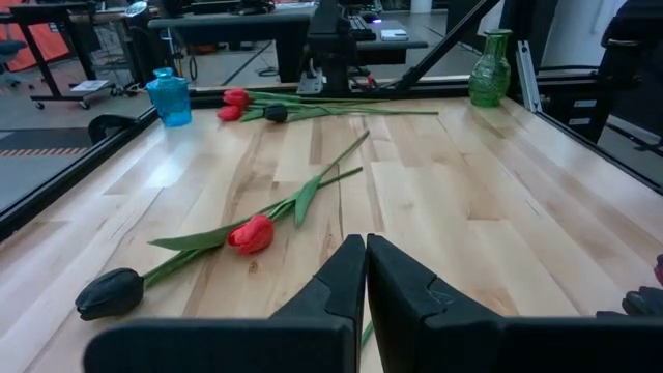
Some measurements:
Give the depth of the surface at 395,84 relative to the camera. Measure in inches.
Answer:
29.2 in.
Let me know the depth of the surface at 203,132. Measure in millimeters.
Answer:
603 mm.
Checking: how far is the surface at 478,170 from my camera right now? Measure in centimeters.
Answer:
44.6 cm.
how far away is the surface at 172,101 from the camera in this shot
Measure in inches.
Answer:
23.8 in.
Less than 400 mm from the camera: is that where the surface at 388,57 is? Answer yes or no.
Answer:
No.
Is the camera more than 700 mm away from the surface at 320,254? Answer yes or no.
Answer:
No.
